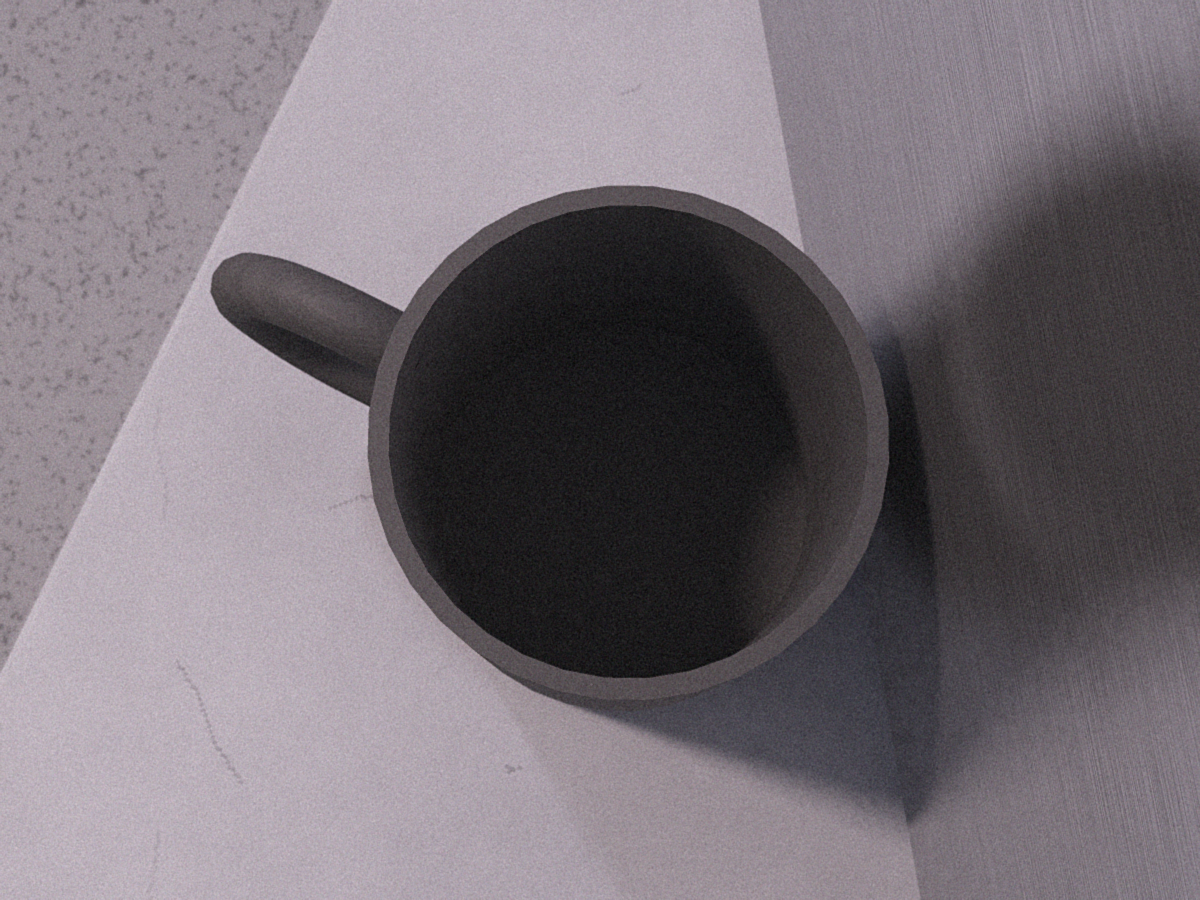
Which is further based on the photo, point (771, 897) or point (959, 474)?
point (771, 897)

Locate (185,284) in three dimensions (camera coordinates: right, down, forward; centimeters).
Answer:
(-21.5, -8.6, 98.1)

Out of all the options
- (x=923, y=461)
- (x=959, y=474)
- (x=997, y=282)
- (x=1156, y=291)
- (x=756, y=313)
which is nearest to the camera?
(x=1156, y=291)

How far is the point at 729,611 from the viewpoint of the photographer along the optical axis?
0.344 metres

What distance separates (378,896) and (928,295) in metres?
0.157

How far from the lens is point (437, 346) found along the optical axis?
0.956ft

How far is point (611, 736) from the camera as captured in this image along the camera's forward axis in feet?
1.131

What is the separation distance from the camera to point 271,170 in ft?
1.185

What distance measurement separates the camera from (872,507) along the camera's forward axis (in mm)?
267

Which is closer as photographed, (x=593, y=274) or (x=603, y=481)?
(x=593, y=274)

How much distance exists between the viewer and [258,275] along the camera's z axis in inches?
11.24

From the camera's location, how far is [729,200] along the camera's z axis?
0.360 metres

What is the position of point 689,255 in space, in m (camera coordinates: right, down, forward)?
(0.014, -0.030, 0.295)

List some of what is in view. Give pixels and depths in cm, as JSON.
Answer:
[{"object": "mug", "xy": [604, 435], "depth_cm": 34.9}]

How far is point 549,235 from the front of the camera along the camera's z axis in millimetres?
282

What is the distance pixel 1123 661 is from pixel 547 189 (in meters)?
0.195

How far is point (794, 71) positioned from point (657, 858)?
0.469 feet

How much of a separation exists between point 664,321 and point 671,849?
0.095m
